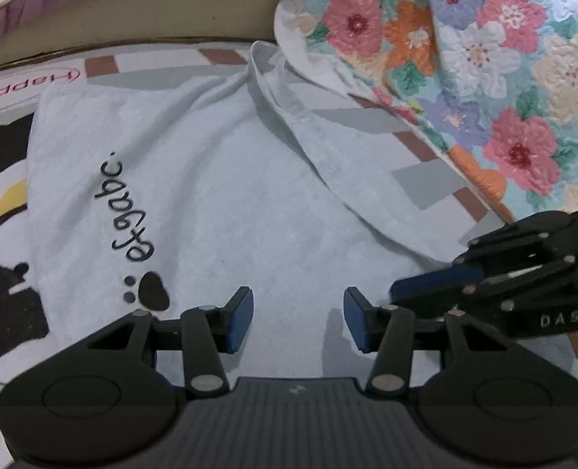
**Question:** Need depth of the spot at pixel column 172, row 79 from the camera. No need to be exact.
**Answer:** It's about 33 centimetres away.

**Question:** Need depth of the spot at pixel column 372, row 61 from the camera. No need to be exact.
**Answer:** It's about 55 centimetres away.

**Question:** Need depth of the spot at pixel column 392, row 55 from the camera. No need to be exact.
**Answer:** It's about 53 centimetres away.

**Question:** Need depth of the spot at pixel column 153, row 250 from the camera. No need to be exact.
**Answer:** It's about 18 centimetres away.

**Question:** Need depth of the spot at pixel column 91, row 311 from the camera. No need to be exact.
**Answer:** It's about 14 centimetres away.

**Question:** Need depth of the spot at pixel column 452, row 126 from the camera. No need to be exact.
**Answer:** It's about 47 centimetres away.

